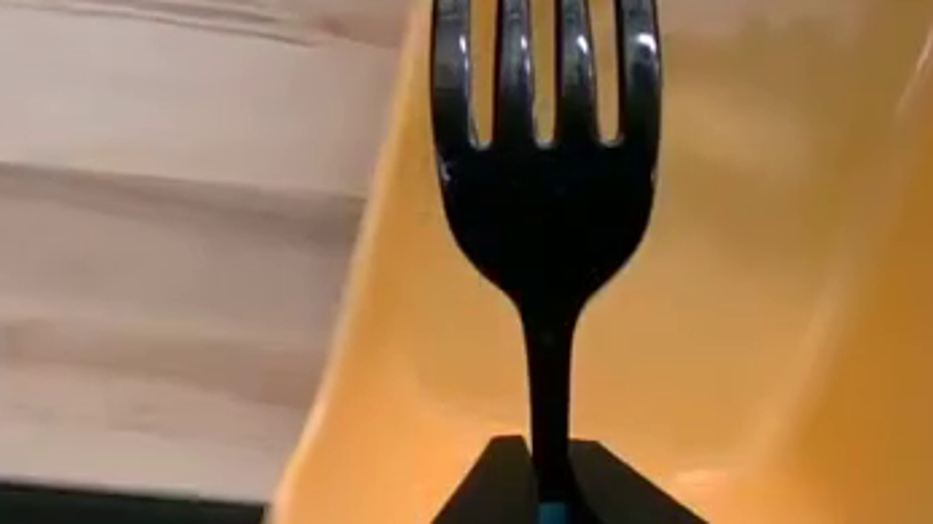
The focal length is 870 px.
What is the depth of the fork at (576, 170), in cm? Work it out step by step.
Real size ~ 2.3 cm
Edge pixels: (439, 170), (654, 170)
Size in pixels = 654 - 439 = 215 px
Distance from the camera = focal length * real size / size in pixels = 870 * 2.3 / 215 = 9.3 cm
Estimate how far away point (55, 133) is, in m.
0.22
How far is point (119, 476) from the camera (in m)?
0.26
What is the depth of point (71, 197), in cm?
22.5
